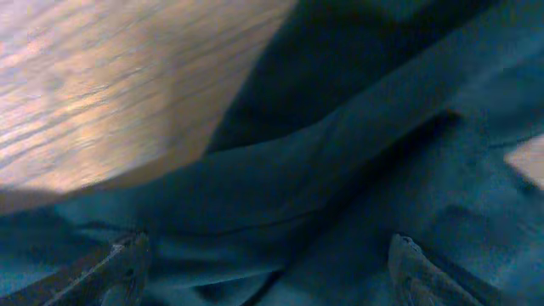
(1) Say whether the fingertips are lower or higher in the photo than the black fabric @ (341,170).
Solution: lower
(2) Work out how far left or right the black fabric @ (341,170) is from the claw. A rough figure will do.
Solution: 3 cm to the right
